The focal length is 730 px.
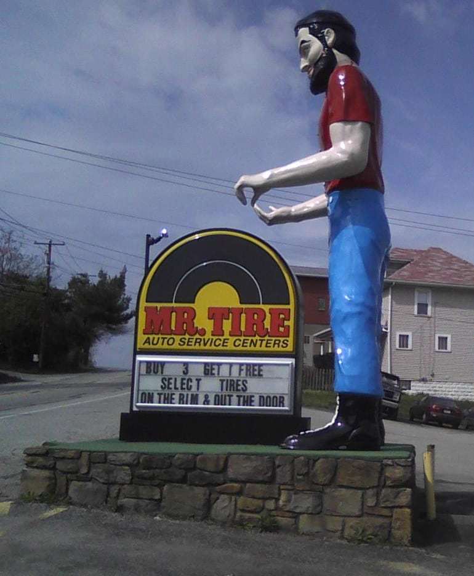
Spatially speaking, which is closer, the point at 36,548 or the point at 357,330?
the point at 36,548

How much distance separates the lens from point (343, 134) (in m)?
6.27

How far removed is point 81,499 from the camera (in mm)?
6266

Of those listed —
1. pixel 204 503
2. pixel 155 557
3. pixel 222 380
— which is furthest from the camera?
pixel 222 380

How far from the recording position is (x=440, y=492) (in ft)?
25.4

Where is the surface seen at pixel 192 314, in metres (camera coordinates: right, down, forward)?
(-0.46, 0.27, 7.50)

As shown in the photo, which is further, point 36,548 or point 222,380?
point 222,380

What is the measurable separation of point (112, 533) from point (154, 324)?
7.94 ft

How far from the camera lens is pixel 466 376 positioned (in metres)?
37.2

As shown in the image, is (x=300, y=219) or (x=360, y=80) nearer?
(x=360, y=80)

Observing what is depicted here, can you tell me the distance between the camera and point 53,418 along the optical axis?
1694 cm

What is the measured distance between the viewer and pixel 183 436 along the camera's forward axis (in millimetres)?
7172

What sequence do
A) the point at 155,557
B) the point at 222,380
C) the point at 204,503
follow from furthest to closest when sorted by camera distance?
the point at 222,380
the point at 204,503
the point at 155,557

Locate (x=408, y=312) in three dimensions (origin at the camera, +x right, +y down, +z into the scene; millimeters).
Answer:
(8777, 1245, 37156)

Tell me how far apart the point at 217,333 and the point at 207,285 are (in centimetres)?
51

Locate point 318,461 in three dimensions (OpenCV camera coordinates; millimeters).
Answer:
(661, 1409, 5879)

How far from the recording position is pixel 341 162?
246 inches

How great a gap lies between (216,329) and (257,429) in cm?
110

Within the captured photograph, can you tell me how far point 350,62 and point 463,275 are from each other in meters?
33.5

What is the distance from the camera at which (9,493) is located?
7.64 meters

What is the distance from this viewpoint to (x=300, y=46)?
683cm

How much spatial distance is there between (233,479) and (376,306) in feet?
6.40

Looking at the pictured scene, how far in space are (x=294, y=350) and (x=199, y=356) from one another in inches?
38.1
